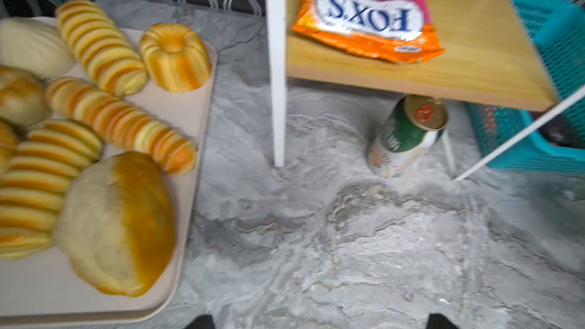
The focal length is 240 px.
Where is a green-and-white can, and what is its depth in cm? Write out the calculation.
Position in the image: (407, 135)
Edges: (386, 121), (427, 149)
Size in pixels = sqrt((427 - 386)^2 + (149 - 121)^2) = 50 px
Real size ≈ 5.9 cm
Depth = focal length * real size / size in pixels = 240 * 5.9 / 50 = 28.3 cm
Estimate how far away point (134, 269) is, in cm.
22.8
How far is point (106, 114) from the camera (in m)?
0.287
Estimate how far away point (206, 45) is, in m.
0.379
